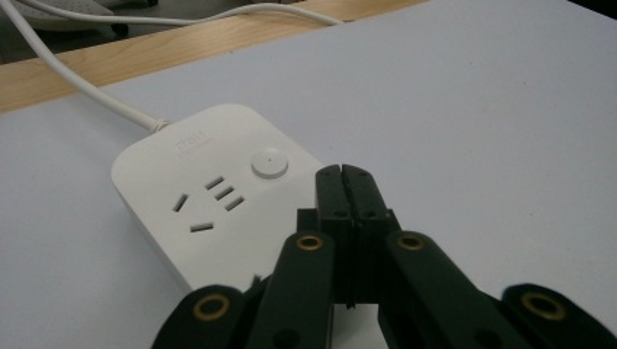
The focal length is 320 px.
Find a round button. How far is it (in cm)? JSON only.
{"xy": [271, 163], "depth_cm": 12.5}
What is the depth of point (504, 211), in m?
0.16
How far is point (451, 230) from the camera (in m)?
0.15
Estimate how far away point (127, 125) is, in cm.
17.9
